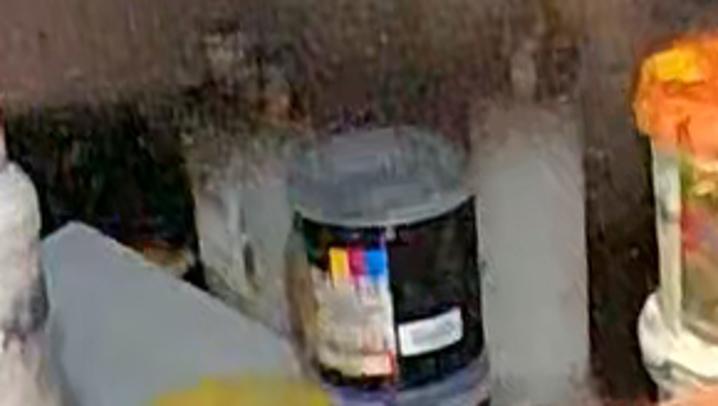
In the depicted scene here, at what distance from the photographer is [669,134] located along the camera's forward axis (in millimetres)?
808

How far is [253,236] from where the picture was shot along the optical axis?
1.024 metres

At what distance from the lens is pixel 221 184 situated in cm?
98.8

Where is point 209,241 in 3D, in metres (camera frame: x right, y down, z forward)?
(-0.087, 0.023, 1.057)

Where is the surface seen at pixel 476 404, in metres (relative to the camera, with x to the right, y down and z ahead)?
(0.058, 0.100, 0.890)

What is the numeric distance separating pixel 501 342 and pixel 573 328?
0.176ft

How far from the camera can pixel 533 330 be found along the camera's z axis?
112.0 cm

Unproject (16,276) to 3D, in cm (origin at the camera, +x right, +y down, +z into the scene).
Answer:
(-12.5, 2.7, 67.2)

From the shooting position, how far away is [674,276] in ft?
2.783

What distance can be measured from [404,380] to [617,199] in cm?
18.2

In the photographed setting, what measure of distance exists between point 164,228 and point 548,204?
23.4 cm

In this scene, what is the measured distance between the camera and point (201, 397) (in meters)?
0.940

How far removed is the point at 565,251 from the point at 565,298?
1.90 inches

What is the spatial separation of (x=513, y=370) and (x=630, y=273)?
0.129m

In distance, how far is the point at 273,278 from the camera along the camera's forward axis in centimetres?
104.9

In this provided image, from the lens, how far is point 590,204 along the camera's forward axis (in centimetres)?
100.3

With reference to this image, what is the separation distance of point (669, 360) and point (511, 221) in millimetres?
222

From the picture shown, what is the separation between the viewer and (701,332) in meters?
0.839
